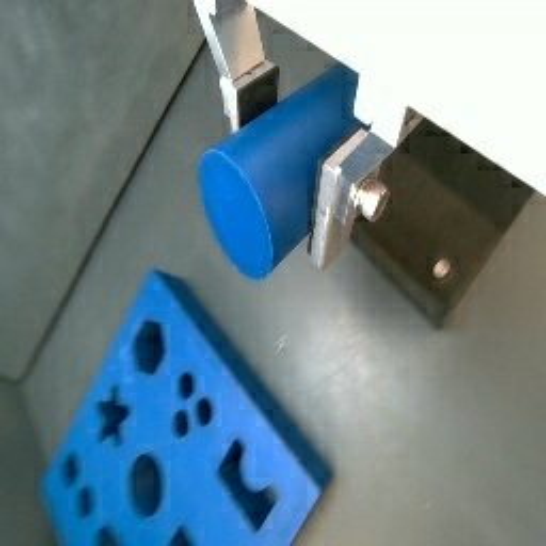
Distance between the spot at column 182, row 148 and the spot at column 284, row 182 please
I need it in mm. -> About 337 millimeters.
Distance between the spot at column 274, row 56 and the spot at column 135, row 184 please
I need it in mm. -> About 217 millimeters.
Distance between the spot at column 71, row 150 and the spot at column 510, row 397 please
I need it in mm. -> About 498 millimeters.
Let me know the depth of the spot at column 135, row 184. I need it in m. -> The spot at column 135, row 184 sits about 0.444 meters away.
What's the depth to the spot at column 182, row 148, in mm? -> 419 millimeters, roughly.
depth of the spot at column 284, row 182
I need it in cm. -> About 11.7 centimeters from the camera.
